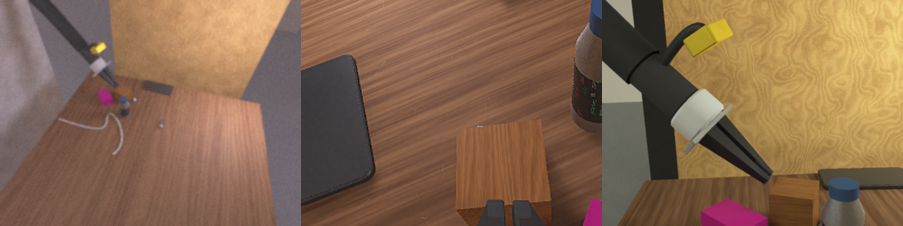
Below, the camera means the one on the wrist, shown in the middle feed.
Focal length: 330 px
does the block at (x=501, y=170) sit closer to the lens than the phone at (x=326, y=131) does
Yes
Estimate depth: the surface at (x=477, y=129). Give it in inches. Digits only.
8.6
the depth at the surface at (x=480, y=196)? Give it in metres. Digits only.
0.191
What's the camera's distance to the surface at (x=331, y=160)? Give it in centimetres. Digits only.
29.8
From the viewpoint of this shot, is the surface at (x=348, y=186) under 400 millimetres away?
Yes
